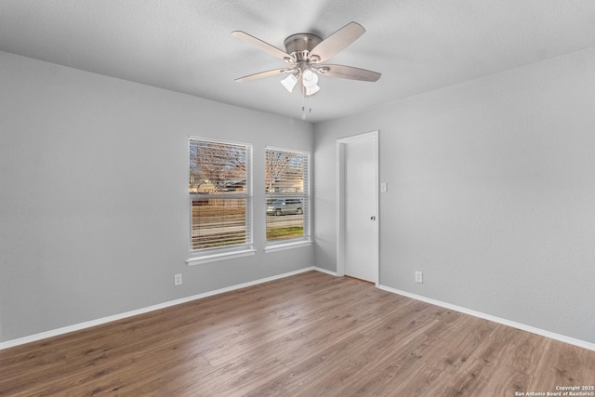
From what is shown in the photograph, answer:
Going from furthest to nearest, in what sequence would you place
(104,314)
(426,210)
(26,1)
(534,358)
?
(426,210), (104,314), (534,358), (26,1)

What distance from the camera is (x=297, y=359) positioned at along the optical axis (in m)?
2.23

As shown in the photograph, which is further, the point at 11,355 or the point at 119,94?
the point at 119,94

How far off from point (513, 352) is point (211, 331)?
2.61 meters

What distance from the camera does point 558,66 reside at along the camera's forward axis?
98.5 inches

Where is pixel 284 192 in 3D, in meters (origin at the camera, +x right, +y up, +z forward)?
(-0.21, 0.09, 4.48)

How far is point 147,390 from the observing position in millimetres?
1877

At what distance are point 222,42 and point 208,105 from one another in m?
1.47

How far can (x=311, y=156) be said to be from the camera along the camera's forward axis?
4812mm

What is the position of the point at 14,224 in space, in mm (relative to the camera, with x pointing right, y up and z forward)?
(-2445, -225, 2445)

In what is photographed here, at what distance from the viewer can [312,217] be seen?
4.84m

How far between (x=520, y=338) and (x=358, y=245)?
2159 mm

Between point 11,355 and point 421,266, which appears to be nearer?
point 11,355

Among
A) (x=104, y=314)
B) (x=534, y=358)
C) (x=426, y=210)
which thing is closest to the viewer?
(x=534, y=358)

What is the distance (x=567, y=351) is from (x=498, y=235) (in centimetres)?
105

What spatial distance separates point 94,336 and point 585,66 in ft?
16.1

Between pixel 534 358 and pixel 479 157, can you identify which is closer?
pixel 534 358

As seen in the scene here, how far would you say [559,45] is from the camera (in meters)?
2.30

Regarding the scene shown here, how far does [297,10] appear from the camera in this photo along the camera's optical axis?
185 cm

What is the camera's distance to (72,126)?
2.71m

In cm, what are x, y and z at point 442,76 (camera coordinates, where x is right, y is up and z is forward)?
(149, 125, 292)

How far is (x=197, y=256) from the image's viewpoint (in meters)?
3.56

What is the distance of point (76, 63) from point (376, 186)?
3.58 metres
